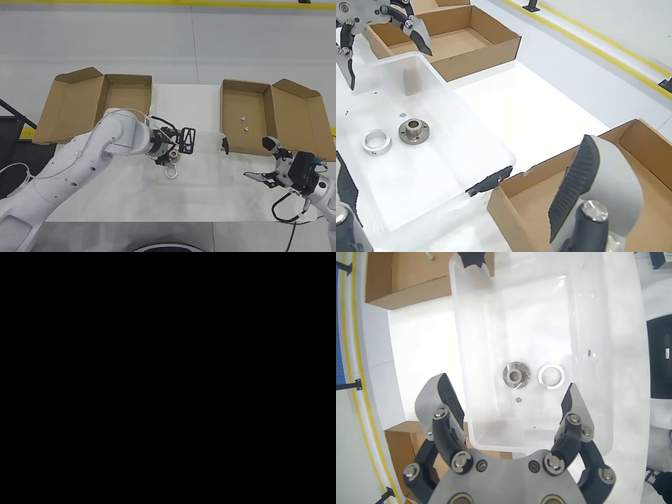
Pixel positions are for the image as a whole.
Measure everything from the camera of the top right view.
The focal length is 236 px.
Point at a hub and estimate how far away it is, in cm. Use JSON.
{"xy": [413, 130], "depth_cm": 41.7}
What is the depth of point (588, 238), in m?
0.07
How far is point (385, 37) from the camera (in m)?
0.61
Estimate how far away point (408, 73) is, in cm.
47.1
